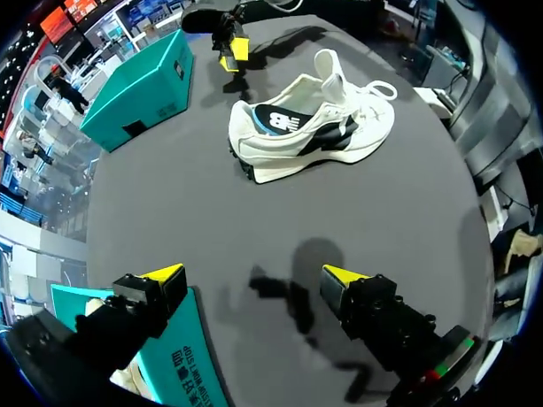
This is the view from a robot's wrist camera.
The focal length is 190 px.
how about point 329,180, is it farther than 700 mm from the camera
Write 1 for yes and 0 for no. 0
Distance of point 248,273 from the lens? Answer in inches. About 9.9 in from the camera.
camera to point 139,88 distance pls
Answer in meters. Point 139,88 sits about 0.271 m away.
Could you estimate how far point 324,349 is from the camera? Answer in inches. About 7.9 in.
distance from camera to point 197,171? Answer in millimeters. 318 mm or so.
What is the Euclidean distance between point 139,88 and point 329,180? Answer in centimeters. The distance is about 42.9 cm.
